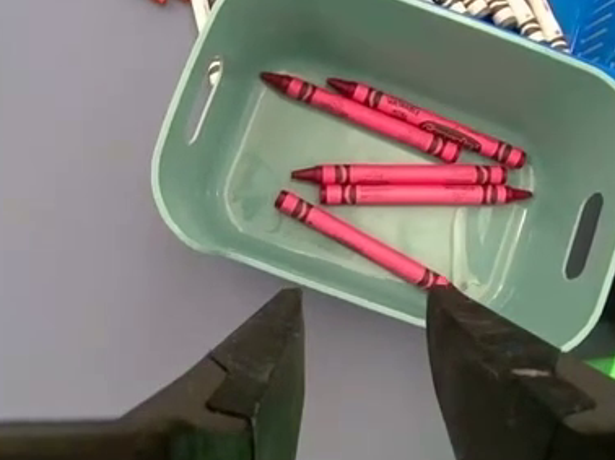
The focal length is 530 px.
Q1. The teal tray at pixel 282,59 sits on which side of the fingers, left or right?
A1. left

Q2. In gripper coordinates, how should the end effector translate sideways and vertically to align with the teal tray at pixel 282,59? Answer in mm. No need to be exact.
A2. left 25, up 44

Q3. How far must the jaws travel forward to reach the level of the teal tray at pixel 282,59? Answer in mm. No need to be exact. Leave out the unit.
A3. 141

